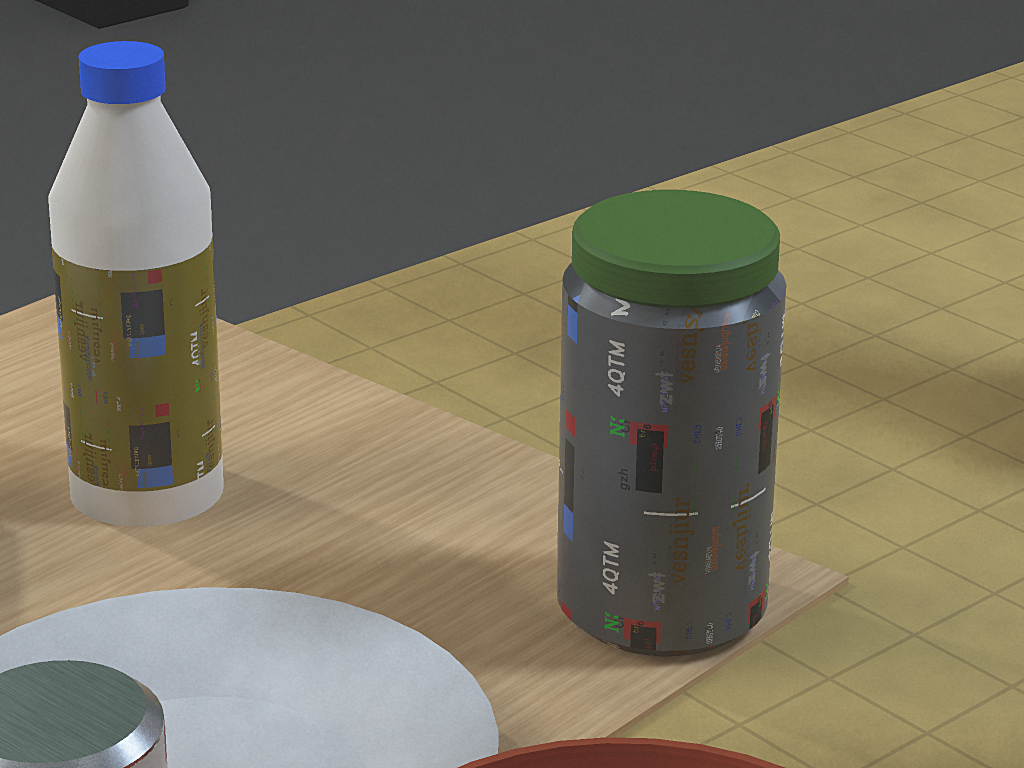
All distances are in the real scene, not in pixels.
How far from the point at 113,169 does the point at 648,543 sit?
23.3 cm

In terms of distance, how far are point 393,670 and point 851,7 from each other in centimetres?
270.7

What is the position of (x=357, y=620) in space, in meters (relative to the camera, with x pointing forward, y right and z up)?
(0.898, -0.052, -0.080)

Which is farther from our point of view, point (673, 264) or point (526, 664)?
point (526, 664)

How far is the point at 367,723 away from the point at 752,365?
6.75 inches

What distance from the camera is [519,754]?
2.471 ft

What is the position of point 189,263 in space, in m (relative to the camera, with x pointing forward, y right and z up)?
(0.961, -0.116, 0.043)

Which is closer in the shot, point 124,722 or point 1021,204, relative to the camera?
point 124,722

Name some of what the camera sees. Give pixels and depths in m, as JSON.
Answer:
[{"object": "jar", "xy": [669, 420], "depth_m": 0.871}]

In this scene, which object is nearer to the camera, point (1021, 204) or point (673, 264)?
point (673, 264)

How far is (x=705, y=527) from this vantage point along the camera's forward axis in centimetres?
89.1

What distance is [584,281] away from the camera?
0.878 meters

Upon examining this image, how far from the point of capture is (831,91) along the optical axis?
3190 mm

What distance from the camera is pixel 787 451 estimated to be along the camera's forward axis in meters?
1.062

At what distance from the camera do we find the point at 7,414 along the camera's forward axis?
42.48 inches

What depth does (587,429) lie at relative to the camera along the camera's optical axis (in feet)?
2.912

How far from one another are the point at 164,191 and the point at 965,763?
342mm

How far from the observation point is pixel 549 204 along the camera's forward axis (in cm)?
286.5
